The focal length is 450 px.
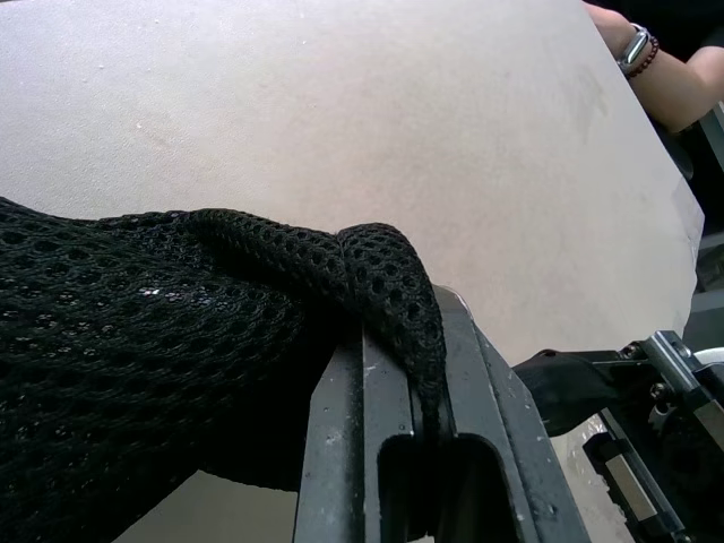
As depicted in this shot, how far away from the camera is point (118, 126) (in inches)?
5.78

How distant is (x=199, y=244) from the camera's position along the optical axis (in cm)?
9.3

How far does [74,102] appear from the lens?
14.1 centimetres

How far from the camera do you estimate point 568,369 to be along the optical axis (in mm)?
114

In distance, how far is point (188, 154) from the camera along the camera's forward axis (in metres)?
0.16

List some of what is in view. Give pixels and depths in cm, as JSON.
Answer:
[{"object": "black drawstring pouch", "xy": [171, 338], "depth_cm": 6.9}]

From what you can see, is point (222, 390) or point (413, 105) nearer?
point (222, 390)

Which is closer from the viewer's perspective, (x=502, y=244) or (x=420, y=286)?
(x=420, y=286)

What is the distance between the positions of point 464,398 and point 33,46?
167 mm

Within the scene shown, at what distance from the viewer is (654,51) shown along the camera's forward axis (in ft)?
2.01

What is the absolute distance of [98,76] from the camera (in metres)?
0.15

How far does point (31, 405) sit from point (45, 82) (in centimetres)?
12.2

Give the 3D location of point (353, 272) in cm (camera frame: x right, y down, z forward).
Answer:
(-0.1, 0.0, 7.1)

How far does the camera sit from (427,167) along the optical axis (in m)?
0.24

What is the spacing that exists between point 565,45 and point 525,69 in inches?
3.70

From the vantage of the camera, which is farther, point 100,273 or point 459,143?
point 459,143

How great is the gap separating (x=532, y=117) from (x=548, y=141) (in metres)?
0.02

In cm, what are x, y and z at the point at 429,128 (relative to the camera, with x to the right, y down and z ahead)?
(3.7, -7.9, 24.9)
